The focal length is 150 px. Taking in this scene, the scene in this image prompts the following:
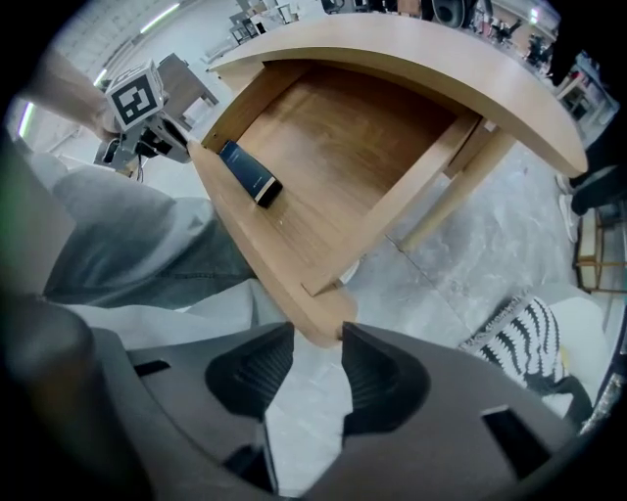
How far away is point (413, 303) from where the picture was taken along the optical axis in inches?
16.10

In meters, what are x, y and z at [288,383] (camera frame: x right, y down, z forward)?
(-0.108, 0.526, 0.471)

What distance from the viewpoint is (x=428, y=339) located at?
38.2 cm

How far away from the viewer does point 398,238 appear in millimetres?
447

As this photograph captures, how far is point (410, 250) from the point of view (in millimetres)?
431

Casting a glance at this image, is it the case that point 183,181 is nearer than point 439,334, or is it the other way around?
point 439,334

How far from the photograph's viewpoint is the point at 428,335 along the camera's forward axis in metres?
0.383

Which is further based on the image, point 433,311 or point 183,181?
point 183,181

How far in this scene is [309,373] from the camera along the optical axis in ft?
1.503

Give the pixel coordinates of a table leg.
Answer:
[442, 211]

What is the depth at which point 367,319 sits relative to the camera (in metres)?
0.441

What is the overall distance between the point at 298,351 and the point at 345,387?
0.222 m

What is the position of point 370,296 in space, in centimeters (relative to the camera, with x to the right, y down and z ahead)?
(17.6, 14.6, 44.7)

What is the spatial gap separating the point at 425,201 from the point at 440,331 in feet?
1.485

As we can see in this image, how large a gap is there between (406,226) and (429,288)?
216 millimetres

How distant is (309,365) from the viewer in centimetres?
46.3

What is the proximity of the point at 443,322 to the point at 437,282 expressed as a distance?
0.142 metres
